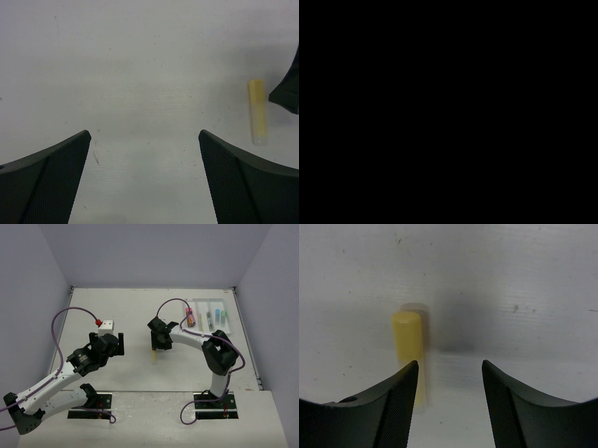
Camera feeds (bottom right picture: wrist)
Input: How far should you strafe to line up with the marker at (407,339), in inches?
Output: 1.4 inches left
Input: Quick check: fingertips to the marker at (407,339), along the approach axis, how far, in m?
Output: about 0.014 metres
